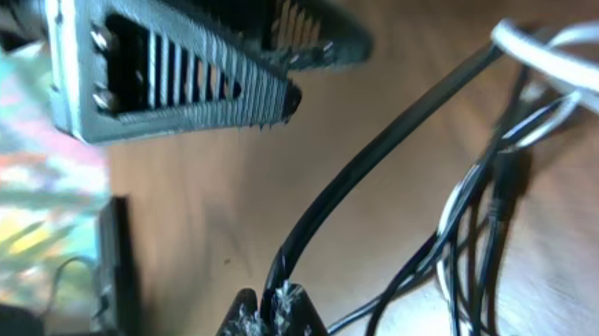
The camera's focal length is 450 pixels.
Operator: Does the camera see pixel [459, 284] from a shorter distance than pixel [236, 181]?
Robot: Yes
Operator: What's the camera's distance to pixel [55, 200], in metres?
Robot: 1.091
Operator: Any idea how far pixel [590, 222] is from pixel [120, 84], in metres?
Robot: 0.188
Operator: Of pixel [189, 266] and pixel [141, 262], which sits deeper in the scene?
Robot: pixel [141, 262]
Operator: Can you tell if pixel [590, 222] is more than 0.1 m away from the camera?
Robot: Yes
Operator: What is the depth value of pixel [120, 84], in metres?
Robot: 0.148
